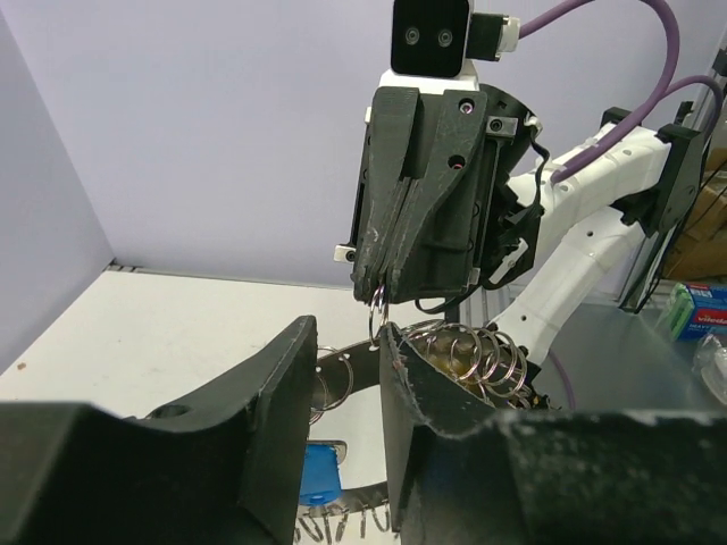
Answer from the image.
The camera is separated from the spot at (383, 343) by 11.9 cm.
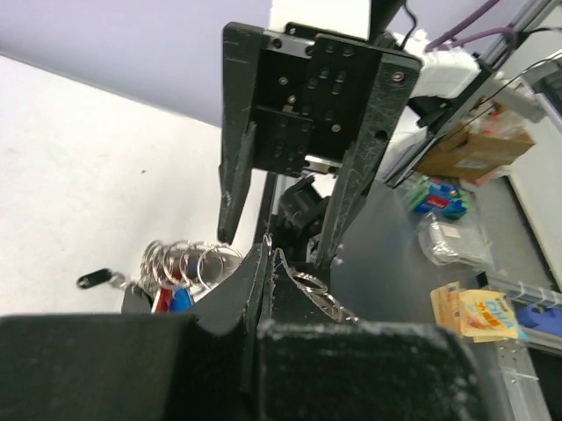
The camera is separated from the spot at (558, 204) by 228.0 cm.
